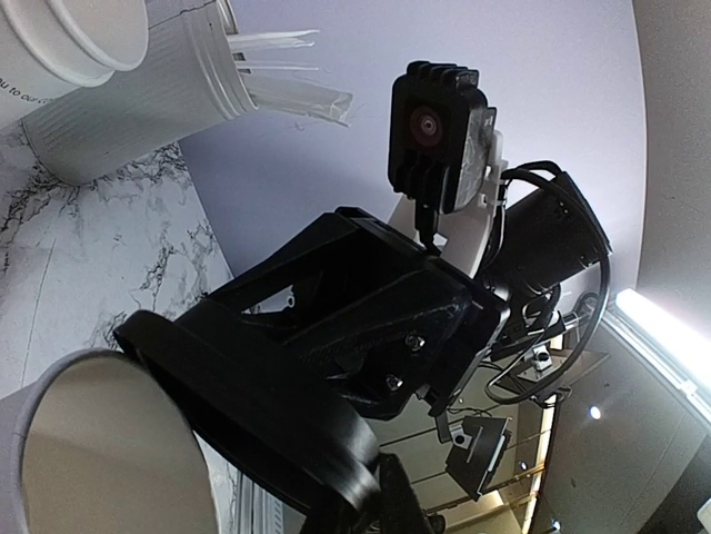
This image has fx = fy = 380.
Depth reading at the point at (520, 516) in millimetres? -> 4506 millimetres or so.
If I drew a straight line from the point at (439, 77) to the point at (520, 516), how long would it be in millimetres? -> I get 6210 millimetres.
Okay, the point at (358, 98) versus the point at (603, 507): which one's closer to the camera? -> The point at (358, 98), by the look of it.
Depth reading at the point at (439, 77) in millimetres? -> About 121 millimetres from the camera.
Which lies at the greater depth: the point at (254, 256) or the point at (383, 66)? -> The point at (254, 256).
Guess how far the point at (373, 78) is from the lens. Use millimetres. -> That's 548 millimetres.
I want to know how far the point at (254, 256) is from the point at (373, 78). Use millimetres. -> Just about 364 millimetres.
